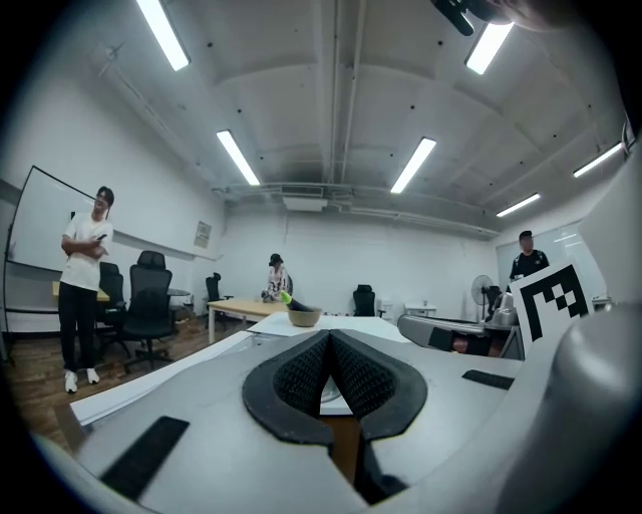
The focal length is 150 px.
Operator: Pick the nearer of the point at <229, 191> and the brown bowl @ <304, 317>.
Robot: The brown bowl @ <304, 317>.
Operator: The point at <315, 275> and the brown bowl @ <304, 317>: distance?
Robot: ~3.07 m.
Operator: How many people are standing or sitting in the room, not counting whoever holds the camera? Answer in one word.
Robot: Three
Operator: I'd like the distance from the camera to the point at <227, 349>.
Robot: ~0.23 m.
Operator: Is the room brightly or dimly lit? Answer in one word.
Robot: Brightly
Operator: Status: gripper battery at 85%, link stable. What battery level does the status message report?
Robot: 85%
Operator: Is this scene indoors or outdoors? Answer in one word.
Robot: Indoors
